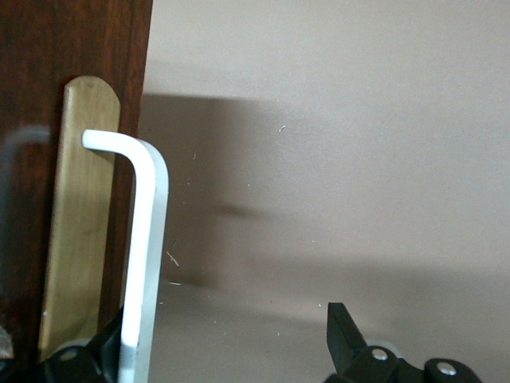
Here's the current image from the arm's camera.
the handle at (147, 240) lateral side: Left
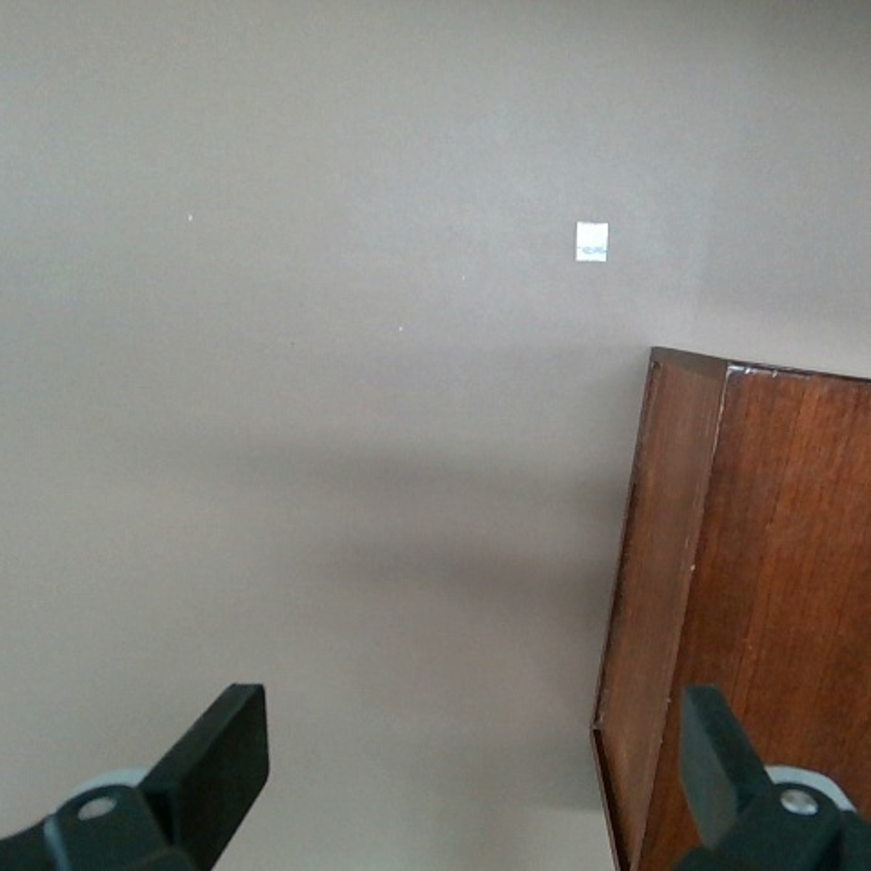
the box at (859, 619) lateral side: Right
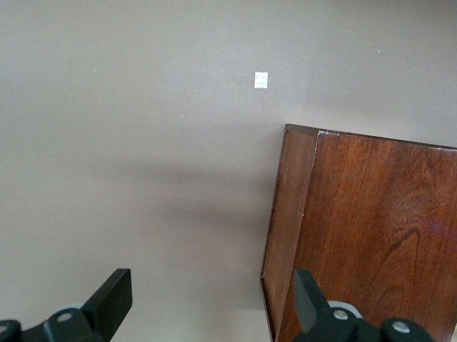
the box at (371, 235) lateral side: Right
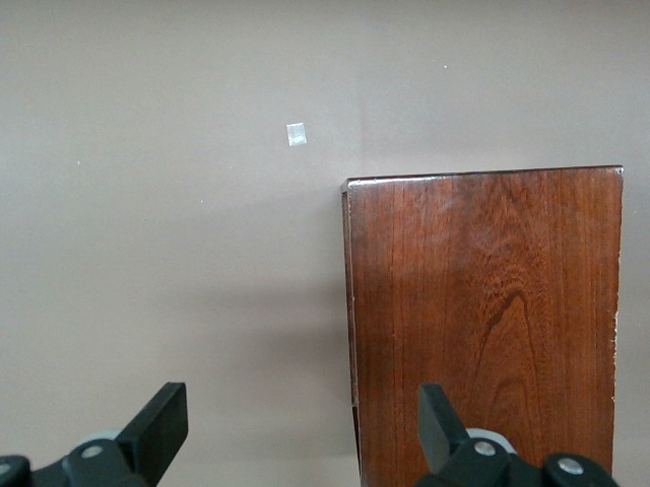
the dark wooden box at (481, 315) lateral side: Right
